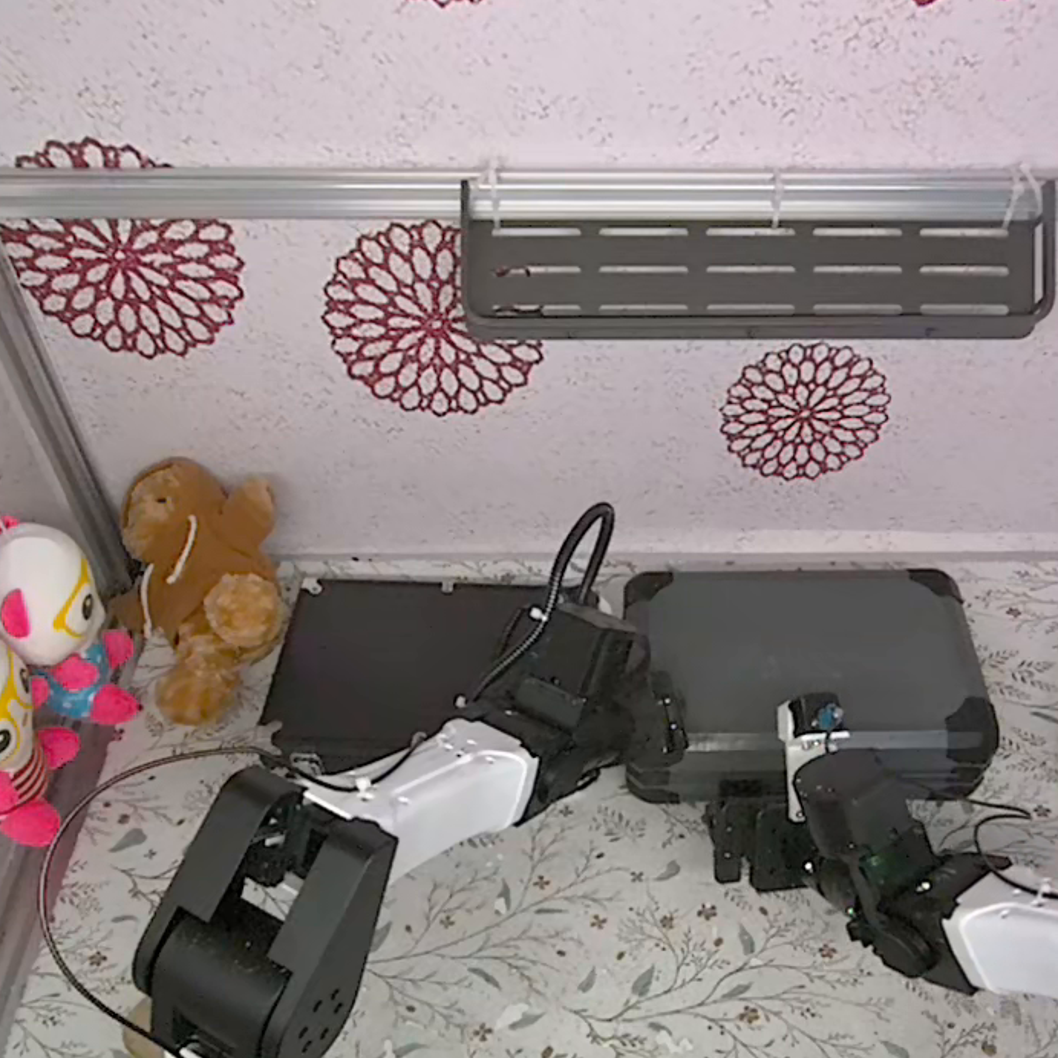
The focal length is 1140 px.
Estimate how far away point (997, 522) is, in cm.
126.6
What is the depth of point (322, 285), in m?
1.030
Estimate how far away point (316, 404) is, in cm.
113.2
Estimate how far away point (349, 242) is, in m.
0.996
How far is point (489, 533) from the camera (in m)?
1.254
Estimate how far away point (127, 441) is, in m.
1.155
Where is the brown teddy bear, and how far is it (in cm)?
(207, 599), 100.6 cm
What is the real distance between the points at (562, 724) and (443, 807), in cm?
16.5
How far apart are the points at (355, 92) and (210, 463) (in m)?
0.424
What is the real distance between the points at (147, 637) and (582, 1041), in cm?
61.6
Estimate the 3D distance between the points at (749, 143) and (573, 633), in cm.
45.5
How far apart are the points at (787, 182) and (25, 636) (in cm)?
73.3
